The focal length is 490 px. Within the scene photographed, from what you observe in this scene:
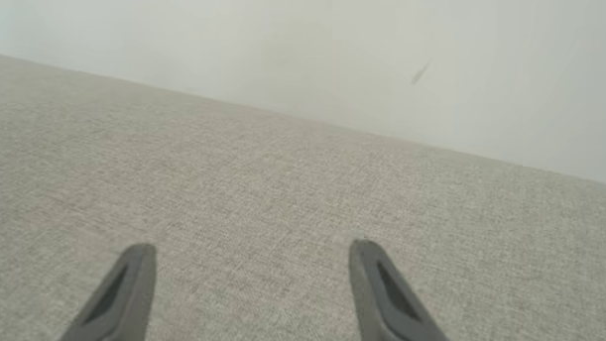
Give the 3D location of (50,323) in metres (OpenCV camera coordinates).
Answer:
(-0.068, 0.040, 0.121)

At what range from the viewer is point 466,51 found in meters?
0.40

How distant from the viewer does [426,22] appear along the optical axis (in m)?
0.41

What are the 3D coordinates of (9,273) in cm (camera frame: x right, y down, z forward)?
(-8.9, 3.0, 13.8)

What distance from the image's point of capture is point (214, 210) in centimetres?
17.9

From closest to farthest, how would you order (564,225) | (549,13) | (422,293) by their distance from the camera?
(422,293)
(564,225)
(549,13)

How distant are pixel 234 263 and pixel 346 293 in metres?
0.04

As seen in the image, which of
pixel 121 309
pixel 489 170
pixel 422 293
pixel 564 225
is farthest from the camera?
pixel 489 170

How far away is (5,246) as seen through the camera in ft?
0.49

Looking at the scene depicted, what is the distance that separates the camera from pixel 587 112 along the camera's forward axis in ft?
1.25

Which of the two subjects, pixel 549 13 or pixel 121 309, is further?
pixel 549 13

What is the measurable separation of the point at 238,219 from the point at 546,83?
12.01 inches

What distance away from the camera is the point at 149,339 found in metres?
0.12

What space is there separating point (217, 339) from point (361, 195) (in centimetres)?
9.7

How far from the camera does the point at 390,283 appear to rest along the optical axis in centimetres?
9.5

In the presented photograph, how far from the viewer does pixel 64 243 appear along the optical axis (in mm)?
153

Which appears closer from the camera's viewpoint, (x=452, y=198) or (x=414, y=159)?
(x=452, y=198)

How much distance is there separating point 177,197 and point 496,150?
0.31 metres

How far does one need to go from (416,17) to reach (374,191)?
0.25 m

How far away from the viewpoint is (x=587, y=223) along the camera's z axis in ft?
0.64

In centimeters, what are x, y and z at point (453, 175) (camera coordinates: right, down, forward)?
(6.8, 0.3, 22.9)

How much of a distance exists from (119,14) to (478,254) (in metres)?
0.48

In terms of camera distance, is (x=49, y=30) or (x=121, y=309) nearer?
(x=121, y=309)
